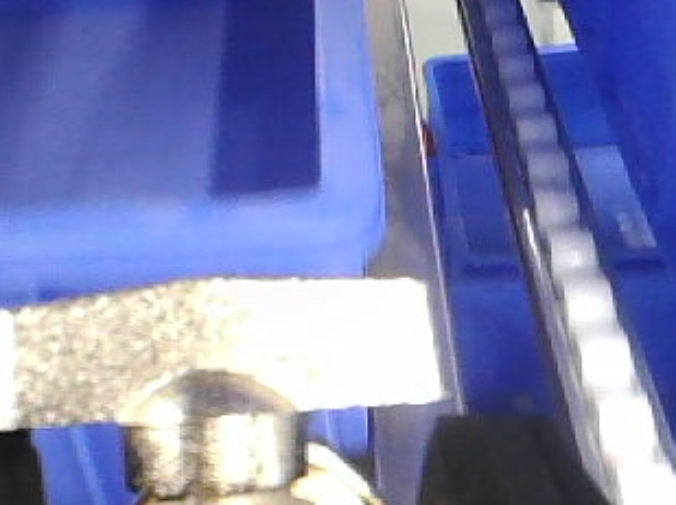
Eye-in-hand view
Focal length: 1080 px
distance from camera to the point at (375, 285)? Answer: 12.0 cm
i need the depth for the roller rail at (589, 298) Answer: 52.8 cm
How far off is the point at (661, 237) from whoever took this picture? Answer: 55.0 cm
